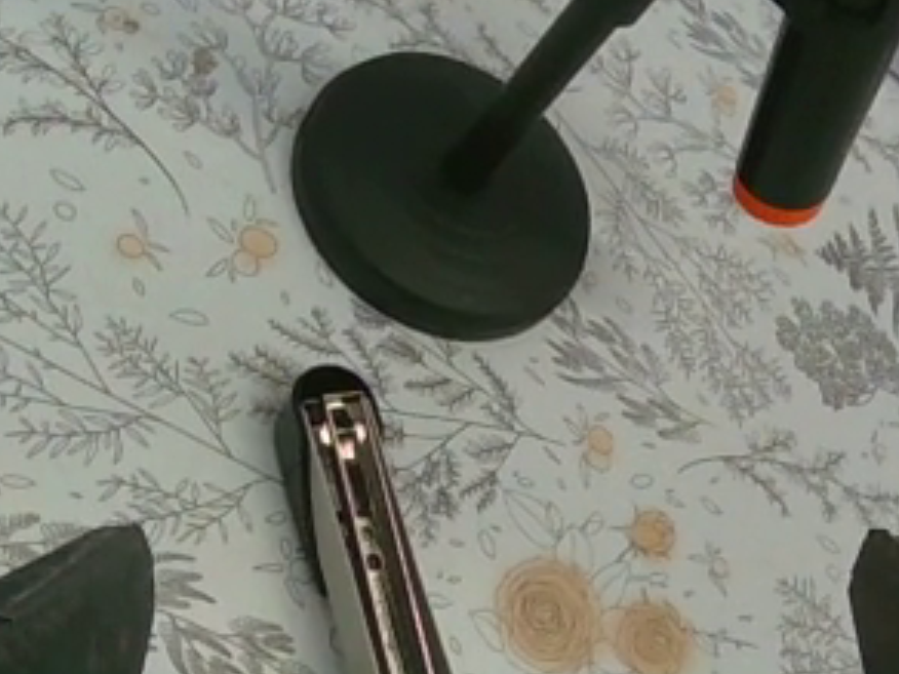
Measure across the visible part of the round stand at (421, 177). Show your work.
Real span ≈ 11.2 cm
Opposite edges: (327, 84), (552, 308)
Apparent span = √((552 − 327)² + (308 − 84)²) = 317 px
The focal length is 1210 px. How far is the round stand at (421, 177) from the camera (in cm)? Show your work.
Distance = focal length × real span / apparent span = 1210 × 11.2 / 317 = 42.8 cm
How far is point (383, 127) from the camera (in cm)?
42.7
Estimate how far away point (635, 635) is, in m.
0.414
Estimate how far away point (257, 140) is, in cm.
42.0
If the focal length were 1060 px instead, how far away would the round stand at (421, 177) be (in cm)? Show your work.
Distance = focal length × real span / apparent span = 1060 × 11.2 / 317 = 37.5 cm
